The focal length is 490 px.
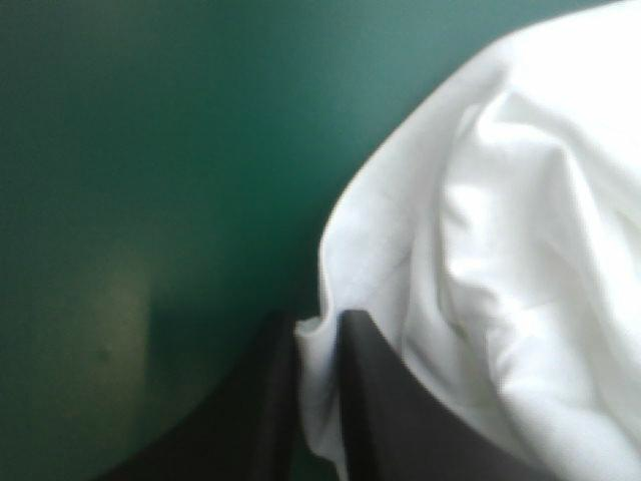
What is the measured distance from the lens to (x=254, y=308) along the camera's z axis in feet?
0.413

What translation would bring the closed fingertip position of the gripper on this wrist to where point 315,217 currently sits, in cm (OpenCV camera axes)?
(-0.2, -3.1, 0.3)

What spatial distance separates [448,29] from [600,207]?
0.178 ft

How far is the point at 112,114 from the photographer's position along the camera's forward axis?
0.406 ft

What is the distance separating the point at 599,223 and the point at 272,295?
7.8 cm

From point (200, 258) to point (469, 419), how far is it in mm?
77

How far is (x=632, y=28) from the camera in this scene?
11.5 cm

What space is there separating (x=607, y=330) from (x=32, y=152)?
0.143m

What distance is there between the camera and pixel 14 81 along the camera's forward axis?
124 millimetres

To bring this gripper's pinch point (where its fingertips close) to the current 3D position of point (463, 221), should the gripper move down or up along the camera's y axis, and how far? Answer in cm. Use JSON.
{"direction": "up", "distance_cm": 3.0}

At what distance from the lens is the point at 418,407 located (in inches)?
3.02

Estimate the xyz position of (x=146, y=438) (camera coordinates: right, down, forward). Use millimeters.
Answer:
(-44, 58, 130)

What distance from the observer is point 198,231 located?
125 millimetres

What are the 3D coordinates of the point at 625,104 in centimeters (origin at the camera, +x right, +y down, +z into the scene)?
(7.1, -2.6, 11.5)

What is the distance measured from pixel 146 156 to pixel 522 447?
4.55 inches

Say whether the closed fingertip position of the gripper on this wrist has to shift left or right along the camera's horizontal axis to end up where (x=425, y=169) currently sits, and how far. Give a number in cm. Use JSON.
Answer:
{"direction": "right", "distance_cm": 2.5}

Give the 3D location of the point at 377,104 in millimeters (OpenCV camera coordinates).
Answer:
(15, -27, 120)

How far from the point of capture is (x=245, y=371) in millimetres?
87

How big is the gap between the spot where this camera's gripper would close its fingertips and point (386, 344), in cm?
2.6

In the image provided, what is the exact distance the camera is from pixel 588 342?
0.117m

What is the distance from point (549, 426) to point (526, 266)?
3.7 cm

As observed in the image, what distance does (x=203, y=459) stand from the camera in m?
0.062
